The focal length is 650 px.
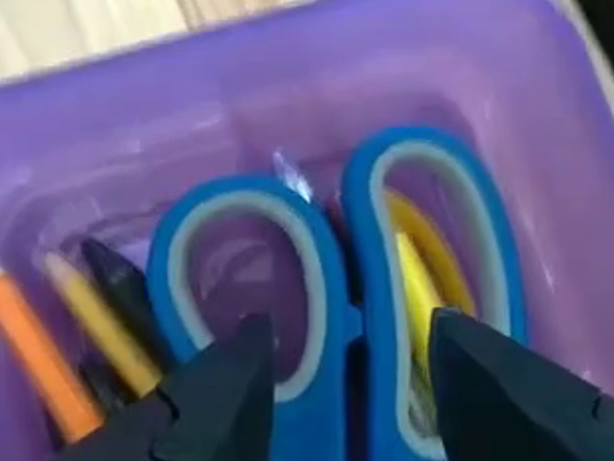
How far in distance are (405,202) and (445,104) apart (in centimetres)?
2.4

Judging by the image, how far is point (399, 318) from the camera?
0.123 metres

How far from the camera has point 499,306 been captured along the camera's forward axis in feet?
0.428

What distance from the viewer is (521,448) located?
0.240 feet

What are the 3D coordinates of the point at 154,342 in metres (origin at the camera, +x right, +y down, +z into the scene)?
(-0.030, 0.022, 0.123)

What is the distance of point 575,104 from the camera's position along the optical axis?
142mm

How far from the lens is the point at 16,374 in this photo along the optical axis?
4.86 inches

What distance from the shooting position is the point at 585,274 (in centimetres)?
13.8

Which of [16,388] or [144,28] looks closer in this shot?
[16,388]

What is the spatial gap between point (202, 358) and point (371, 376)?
46 millimetres

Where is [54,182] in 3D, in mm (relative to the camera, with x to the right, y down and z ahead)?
(-52, -10, 129)

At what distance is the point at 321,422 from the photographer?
0.117 m

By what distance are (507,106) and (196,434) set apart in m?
0.107

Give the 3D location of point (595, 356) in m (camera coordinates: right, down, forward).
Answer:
(0.060, 0.026, 0.137)

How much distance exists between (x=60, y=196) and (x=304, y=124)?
0.053 m

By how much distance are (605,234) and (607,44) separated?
0.174ft

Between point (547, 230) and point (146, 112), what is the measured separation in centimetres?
8.8

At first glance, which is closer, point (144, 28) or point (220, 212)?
point (220, 212)

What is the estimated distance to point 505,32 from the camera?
0.462 ft

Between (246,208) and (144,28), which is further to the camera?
(144,28)

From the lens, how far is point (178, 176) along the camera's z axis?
0.438 feet
